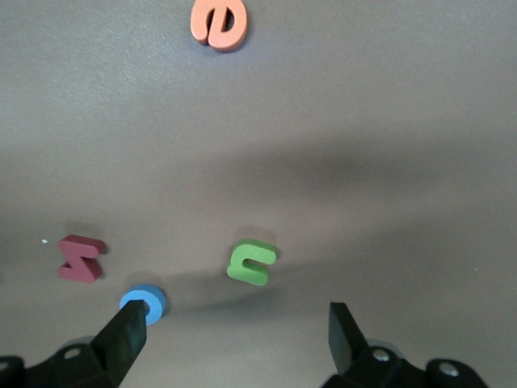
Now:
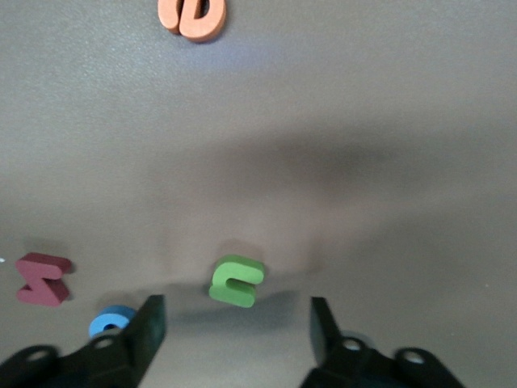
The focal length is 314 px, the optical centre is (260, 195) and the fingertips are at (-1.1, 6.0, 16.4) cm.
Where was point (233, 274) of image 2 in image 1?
[249, 255]
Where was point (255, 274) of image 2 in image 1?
[268, 255]
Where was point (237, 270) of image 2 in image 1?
[253, 251]
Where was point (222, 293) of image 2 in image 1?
[239, 273]
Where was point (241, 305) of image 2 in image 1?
[256, 284]
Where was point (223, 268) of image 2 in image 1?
[240, 250]
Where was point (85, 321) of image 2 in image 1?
[116, 297]
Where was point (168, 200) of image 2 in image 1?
[192, 189]
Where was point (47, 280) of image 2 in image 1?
[84, 258]
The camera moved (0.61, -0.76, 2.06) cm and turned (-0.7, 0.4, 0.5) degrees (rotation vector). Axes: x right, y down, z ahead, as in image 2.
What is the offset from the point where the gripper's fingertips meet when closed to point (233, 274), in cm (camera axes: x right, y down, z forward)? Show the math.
In image 1: (249, 255)
Lens distortion: small
Without the rotation = (249, 255) rotated by (0.7, -0.4, -0.5) degrees = (247, 251)
Disparity in y = 251 - 274 = -23 px
Pixels from centre = 251 - 195 = 56 px
Depth = (focal length × move down - pixels from centre × move ahead) / disparity = (314 × (-0.76) - 56 × 2.06) / (-23) = (-238.64 - 115.36) / (-23) = -354 / (-23) = 15.4 cm
Right of the camera = (x - centre x) × depth / focal length = (233 - 260) × 15.4 / 314 = -1.3 cm
Down from the camera = (y - centre y) × depth / focal length = (274 - 195) × 15.4 / 314 = 3.9 cm
Offset = (right, down, depth) - fingertips = (-1.3, 3.9, 15.4) - (-1.1, 6.0, 16.4) = (-0.2, -2.1, -1.0) cm
If I closed now, would that point be between the fingertips? no
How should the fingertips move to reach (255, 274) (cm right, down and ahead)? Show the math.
In image 1: (268, 255)
Lens distortion: small
Without the rotation = (268, 255) rotated by (0.7, -0.4, -0.5) degrees = (266, 251)
Disparity in y = 251 - 274 = -23 px
Pixels from centre = 251 - 195 = 56 px
Depth = (focal length × move down - pixels from centre × move ahead) / disparity = (314 × (-0.76) - 56 × 2.06) / (-23) = (-238.64 - 115.36) / (-23) = -354 / (-23) = 15.4 cm
Right of the camera = (x - centre x) × depth / focal length = (255 - 260) × 15.4 / 314 = -0.2 cm
Down from the camera = (y - centre y) × depth / focal length = (274 - 195) × 15.4 / 314 = 3.9 cm
Offset = (right, down, depth) - fingertips = (-0.2, 3.9, 15.4) - (-1.1, 6.0, 16.4) = (0.9, -2.1, -1.0) cm
If I closed now, would that point be between the fingertips? no
